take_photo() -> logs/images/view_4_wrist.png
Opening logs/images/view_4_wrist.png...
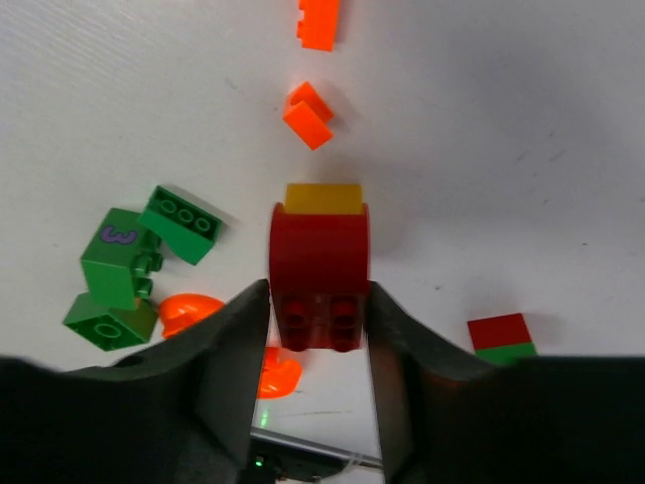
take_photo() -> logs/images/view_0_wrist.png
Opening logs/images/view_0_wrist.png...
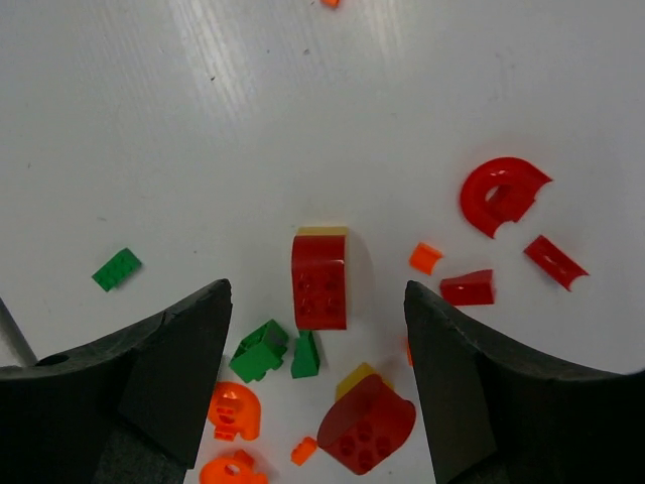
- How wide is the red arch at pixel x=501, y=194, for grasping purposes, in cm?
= 3.9
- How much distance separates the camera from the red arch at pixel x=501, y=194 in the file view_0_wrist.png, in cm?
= 23.6
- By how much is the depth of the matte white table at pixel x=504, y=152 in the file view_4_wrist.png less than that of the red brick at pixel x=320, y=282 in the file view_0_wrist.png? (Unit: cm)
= 8.2
